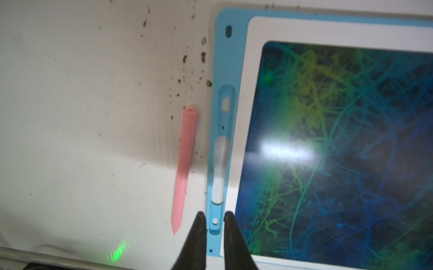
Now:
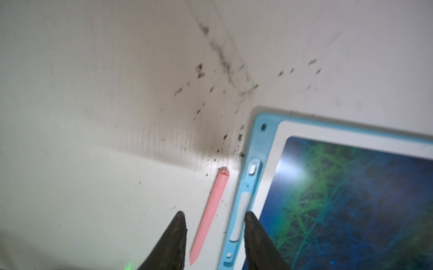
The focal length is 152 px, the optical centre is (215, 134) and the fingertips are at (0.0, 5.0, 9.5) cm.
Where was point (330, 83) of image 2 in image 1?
out of view
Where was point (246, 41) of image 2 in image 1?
out of view
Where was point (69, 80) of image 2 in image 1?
out of view
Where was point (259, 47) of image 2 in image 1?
out of view
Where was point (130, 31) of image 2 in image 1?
out of view
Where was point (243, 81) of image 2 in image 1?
out of view
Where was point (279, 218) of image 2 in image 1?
[266, 169]
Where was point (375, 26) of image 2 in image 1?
out of view
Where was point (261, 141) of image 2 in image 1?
[229, 56]
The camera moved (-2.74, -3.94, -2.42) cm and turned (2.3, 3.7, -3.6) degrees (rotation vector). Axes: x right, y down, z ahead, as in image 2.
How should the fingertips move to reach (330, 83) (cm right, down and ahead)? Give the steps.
Same point in image 1: out of view, so can't triangulate
Depth by eye: about 9.3 cm
Right of the camera: about 7.1 cm
Down from the camera: about -2.9 cm
From the fingertips = (right, down, depth) - fingertips = (7.1, -2.9, 9.3) - (0.0, 5.0, 9.5) = (7.1, -7.9, -0.2) cm
Would closing now pinch that exact spot? no
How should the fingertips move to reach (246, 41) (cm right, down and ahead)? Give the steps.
Same point in image 1: out of view, so can't triangulate
Depth by eye: about 8.7 cm
Right of the camera: about 1.8 cm
Down from the camera: about -5.0 cm
From the fingertips = (right, down, depth) - fingertips = (1.8, -5.0, 8.7) - (0.0, 5.0, 9.5) = (1.8, -10.0, -0.8) cm
Would closing now pinch that exact spot? no
